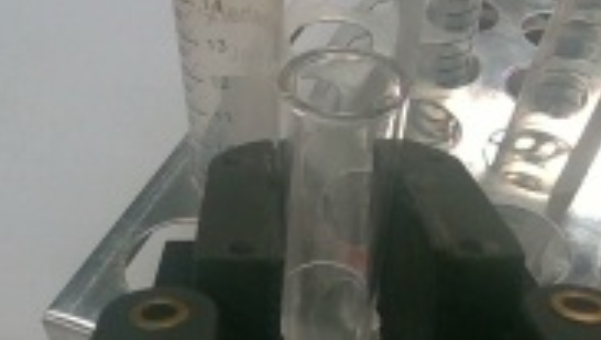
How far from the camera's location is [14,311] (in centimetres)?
19.2

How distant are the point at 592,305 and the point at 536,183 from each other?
0.183 feet

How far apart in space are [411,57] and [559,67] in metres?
0.037

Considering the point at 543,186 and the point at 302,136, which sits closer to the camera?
the point at 302,136

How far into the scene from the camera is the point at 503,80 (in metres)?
0.152

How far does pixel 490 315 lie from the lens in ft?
0.249

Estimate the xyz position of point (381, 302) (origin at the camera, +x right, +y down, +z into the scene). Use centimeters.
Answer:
(1.1, 1.7, 9.3)

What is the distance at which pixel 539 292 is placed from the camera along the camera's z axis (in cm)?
7.4

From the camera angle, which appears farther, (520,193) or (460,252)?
(520,193)

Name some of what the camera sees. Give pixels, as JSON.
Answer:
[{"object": "small open glass tube", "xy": [338, 203]}, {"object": "metal rack", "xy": [100, 285]}]

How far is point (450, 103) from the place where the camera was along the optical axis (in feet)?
0.474

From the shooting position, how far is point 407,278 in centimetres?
8.4

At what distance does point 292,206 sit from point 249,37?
0.030 metres

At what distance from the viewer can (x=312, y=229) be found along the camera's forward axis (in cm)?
8.6

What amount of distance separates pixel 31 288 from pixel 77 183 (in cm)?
4.3

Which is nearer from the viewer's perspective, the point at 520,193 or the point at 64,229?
the point at 520,193

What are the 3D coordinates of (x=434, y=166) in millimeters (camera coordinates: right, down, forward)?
(17, 0, 93)

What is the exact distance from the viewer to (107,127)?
0.827ft
